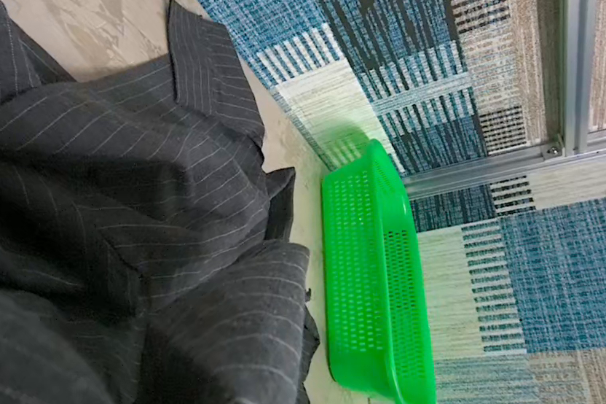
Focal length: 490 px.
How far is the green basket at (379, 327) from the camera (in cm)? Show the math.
Actual size ≈ 31.9 cm
Edges: (359, 157), (384, 398)
Apparent size = √((384 − 359)² + (398 − 157)²) = 242 px
Depth = focal length × actual size ÷ apparent size = 490 × 31.9 ÷ 242 = 64.6 cm
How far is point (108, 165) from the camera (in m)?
0.281
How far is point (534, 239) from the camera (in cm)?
81.1
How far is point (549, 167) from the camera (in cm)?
83.9
